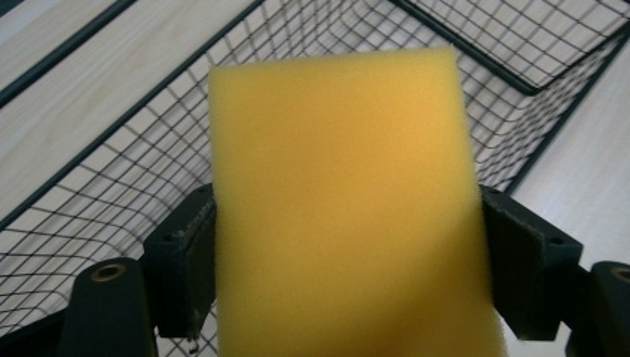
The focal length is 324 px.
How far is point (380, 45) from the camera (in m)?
0.239
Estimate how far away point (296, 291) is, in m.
0.079
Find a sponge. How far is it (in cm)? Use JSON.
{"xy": [350, 216], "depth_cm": 8.1}
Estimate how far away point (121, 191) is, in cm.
21.2
